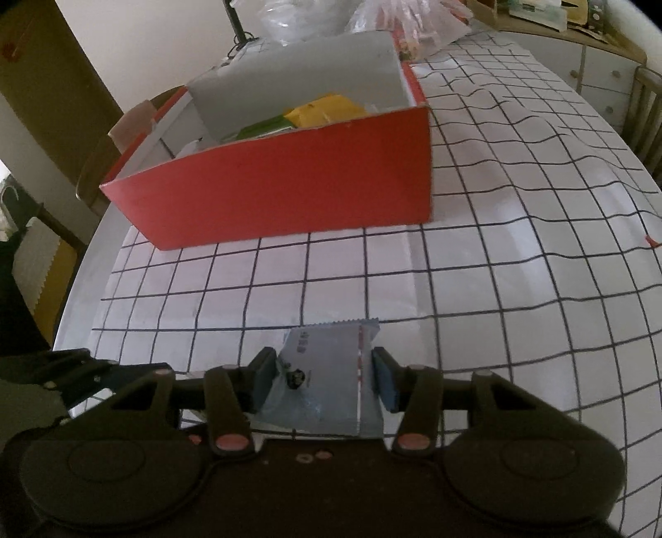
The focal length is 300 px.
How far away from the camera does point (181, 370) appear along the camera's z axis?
22.3 centimetres

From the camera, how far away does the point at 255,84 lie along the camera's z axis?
323mm

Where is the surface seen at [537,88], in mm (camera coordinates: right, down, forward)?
(318, -288, 310)

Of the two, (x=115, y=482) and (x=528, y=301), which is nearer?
(x=115, y=482)

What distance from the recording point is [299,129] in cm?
16.2

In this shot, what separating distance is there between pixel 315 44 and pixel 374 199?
8.83 inches

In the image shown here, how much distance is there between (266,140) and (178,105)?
0.244m

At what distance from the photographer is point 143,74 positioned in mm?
792

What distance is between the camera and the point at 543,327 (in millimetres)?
169

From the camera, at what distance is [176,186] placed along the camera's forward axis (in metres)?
0.212

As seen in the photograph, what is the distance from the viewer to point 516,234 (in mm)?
209

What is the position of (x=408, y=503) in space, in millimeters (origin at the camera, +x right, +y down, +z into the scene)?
(14, 37, 40)

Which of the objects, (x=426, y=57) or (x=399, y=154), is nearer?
(x=399, y=154)

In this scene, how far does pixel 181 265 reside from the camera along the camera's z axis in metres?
0.286

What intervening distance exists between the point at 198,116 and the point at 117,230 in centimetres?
19.6

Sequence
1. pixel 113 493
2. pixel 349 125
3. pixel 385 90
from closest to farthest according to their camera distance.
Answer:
pixel 113 493
pixel 349 125
pixel 385 90

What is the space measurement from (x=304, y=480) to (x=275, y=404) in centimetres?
8.0

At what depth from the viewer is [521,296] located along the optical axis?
185 mm

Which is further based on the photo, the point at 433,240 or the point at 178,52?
the point at 178,52

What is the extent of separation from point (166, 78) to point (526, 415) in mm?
1247

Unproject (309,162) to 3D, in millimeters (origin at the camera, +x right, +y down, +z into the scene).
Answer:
(-10, -75, 185)

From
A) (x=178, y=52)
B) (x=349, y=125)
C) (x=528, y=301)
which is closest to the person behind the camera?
(x=349, y=125)

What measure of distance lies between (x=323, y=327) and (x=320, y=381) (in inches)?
1.36
